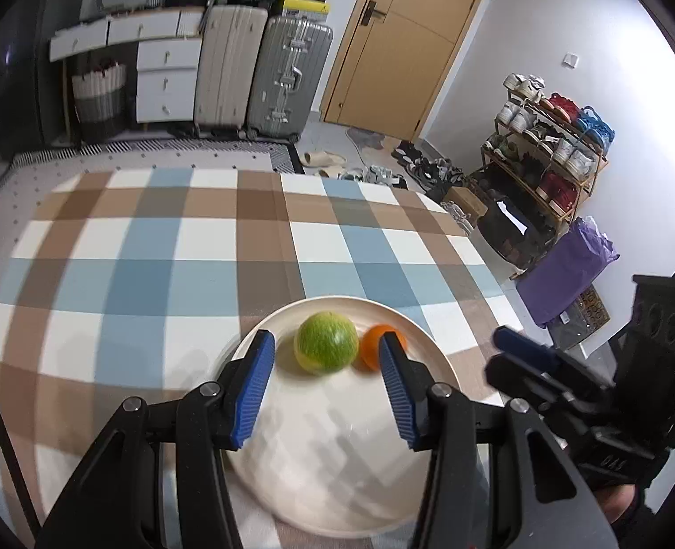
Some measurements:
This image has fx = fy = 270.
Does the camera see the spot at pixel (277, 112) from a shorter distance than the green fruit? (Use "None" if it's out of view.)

No

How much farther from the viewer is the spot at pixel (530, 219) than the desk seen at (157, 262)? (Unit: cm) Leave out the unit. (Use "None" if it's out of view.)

115.0

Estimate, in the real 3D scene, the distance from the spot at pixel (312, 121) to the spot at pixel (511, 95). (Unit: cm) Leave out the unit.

175.1

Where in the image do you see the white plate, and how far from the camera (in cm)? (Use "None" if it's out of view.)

(424, 343), 27.5 cm

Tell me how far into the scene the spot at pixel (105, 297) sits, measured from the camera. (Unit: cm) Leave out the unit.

20.6

